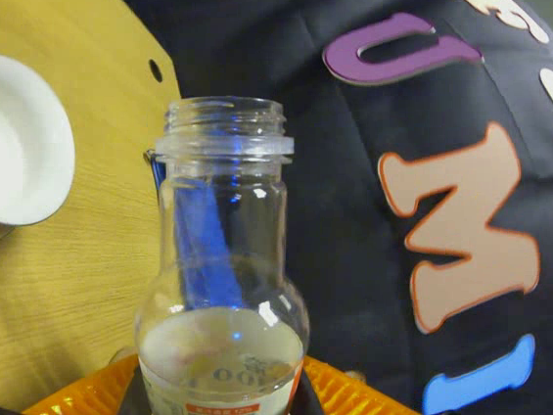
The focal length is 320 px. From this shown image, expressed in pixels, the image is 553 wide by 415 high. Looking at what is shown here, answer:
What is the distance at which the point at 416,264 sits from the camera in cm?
54.5

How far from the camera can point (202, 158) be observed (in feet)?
0.263

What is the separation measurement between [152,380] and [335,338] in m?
0.538

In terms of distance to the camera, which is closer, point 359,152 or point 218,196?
point 218,196

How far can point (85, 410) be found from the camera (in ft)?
0.225

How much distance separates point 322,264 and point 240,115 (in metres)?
0.523

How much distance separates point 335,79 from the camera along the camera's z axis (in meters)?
0.619

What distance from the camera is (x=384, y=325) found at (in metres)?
0.537

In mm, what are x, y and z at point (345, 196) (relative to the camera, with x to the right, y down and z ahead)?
(133, -25, 585)

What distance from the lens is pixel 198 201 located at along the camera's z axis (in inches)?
3.28

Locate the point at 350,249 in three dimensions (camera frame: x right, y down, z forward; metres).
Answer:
(0.141, 0.086, 0.570)

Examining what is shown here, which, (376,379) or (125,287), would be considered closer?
(125,287)

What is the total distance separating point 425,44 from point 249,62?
432 millimetres

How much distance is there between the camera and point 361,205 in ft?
1.897

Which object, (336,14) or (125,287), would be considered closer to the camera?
(125,287)

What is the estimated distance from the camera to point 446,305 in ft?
1.715

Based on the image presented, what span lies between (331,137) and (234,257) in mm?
561
